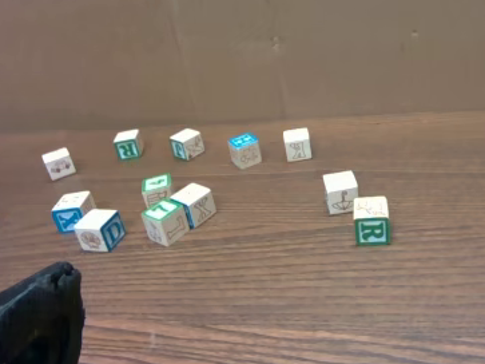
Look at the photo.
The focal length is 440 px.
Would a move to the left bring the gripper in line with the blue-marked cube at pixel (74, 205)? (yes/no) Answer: Yes
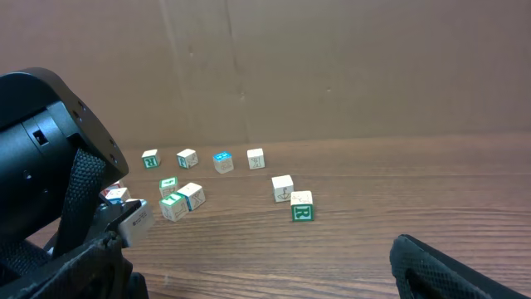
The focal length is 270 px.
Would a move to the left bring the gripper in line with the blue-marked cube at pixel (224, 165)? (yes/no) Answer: Yes
